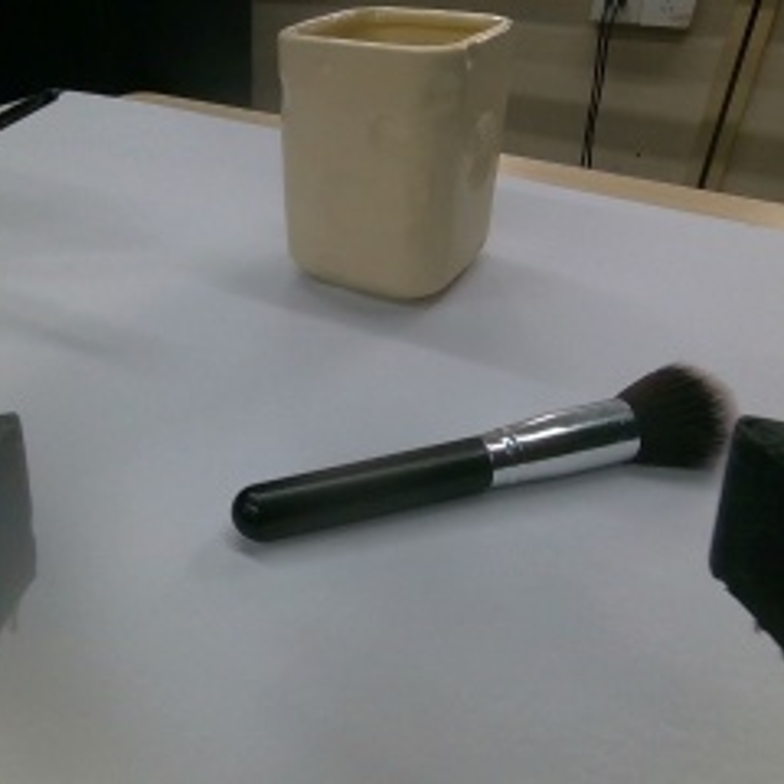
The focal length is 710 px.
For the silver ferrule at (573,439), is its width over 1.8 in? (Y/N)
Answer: N
